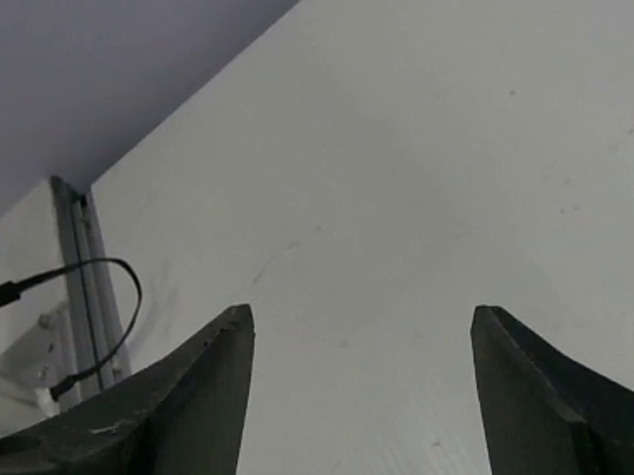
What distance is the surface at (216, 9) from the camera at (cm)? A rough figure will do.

64 cm.

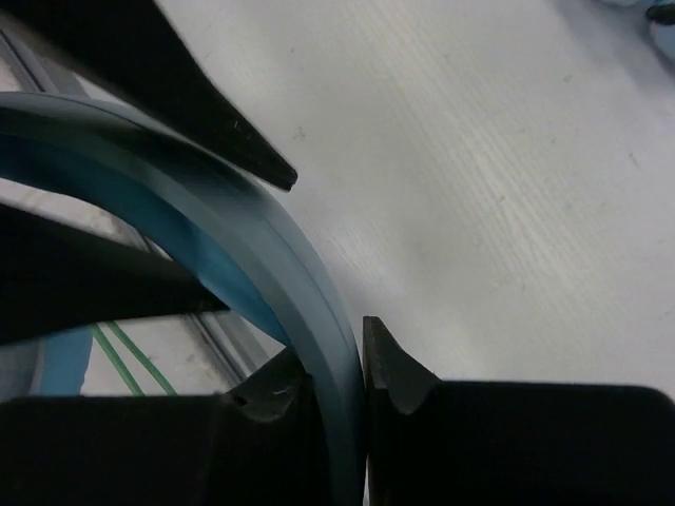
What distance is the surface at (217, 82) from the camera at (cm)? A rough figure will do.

28 cm.

